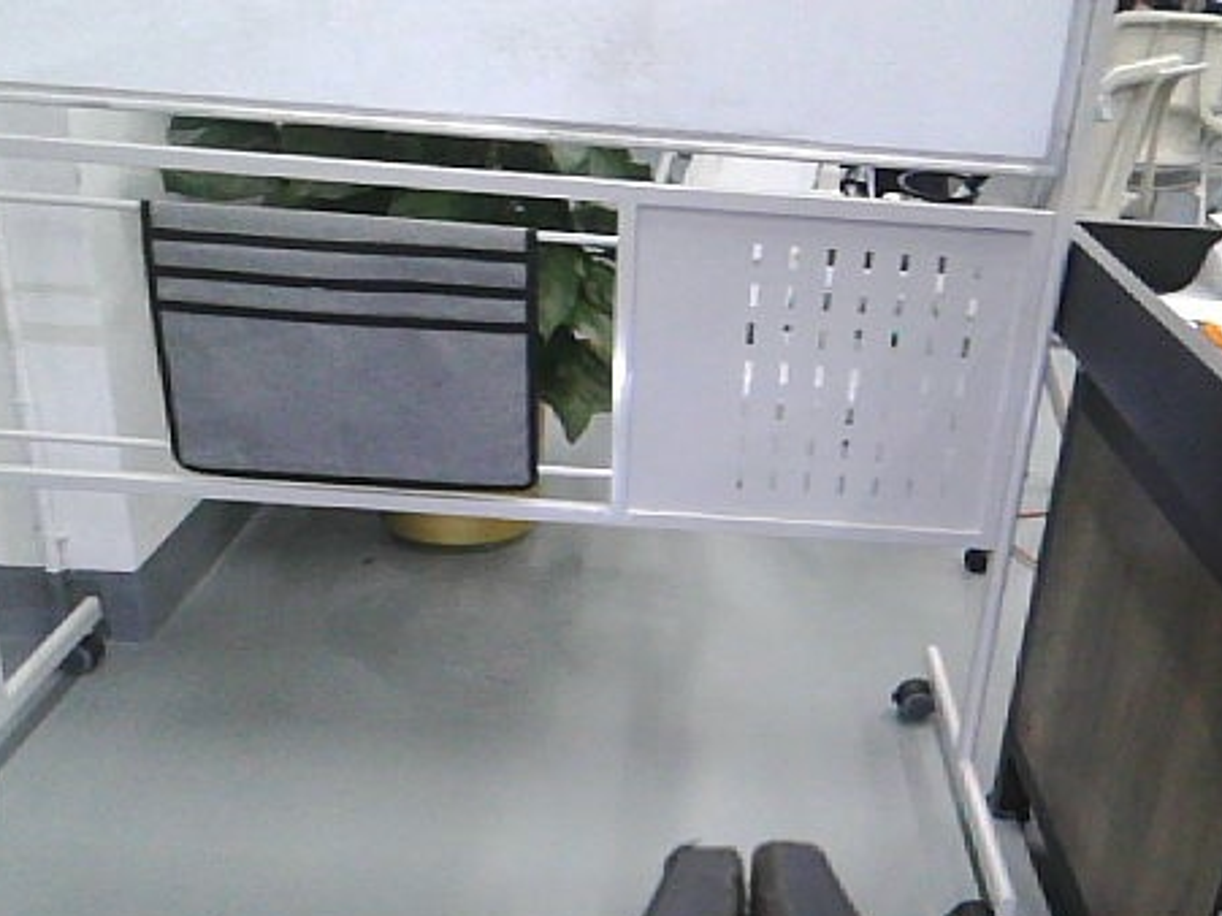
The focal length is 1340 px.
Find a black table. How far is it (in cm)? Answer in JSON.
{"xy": [1152, 681], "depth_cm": 122.5}
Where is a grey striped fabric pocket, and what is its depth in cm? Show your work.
Location: (345, 350)
Edges: (154, 337), (539, 356)
Size in pixels = sqrt((539 - 154)^2 + (356 - 337)^2) = 385 px
Real size: about 41.3 cm
Depth = focal length * real size / size in pixels = 1340 * 41.3 / 385 = 143.7 cm
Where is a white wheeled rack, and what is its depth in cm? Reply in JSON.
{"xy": [841, 367], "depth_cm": 147.8}
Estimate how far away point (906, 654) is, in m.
2.191
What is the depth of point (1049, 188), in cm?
140.6
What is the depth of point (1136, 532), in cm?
127.9
